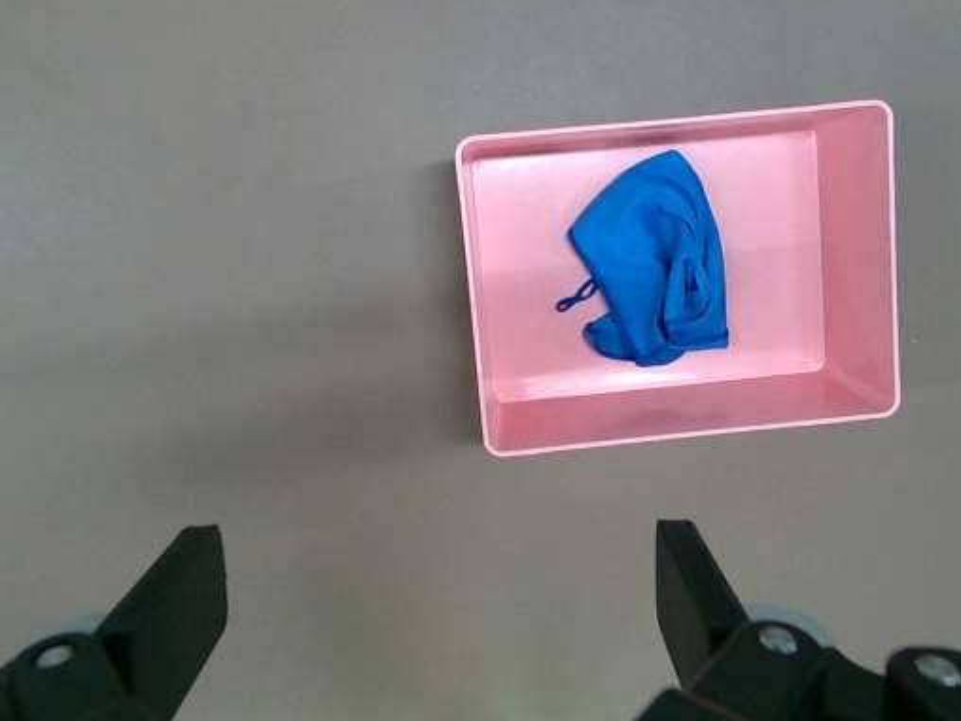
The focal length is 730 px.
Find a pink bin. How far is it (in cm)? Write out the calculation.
Location: (797, 180)
Endpoints: (472, 297), (894, 259)
Size in the image = sqrt((894 - 472)**2 + (297 - 259)**2) = 424 px
Physical size ~ 33.7 cm
Distance = focal length * physical size / size in the image = 730 * 33.7 / 424 = 58.0 cm
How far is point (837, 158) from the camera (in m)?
0.605
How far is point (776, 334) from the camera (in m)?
0.655
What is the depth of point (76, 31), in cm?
60.8
